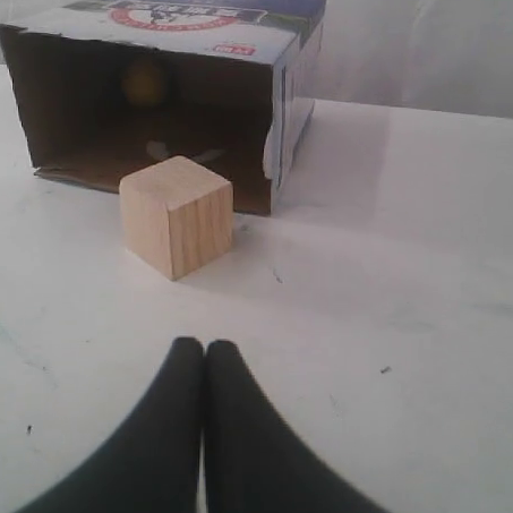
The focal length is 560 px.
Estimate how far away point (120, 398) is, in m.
0.320
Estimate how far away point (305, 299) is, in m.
0.387
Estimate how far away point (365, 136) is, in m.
0.603
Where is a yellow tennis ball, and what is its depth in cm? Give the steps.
Pixel: (144, 82)
Endpoints: (121, 82), (167, 82)
Size in pixels = 167 - 121 = 46 px
Physical size ~ 5.3 cm
Distance from the camera = focal length * physical size / size in pixels = 560 * 5.3 / 46 = 64.5 cm
